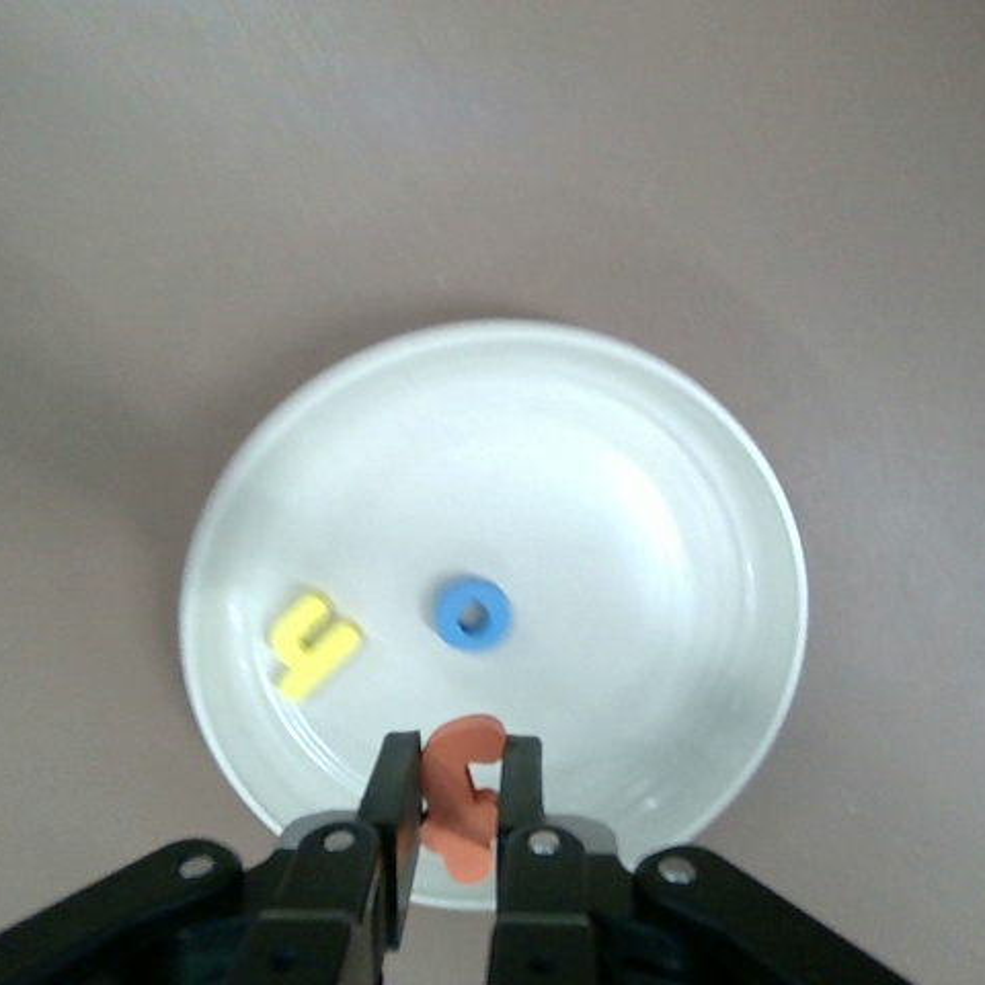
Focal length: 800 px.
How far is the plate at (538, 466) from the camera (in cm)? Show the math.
Actual size ≈ 19.5 cm
Opposite edges: (189, 556), (804, 613)
Size in the image = √((804 - 189)² + (613 - 556)²) = 618 px
Depth = focal length × actual size / size in the image = 800 × 19.5 / 618 = 25.2 cm
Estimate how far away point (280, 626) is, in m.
0.258
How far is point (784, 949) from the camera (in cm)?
9.4
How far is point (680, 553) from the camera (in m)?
0.270
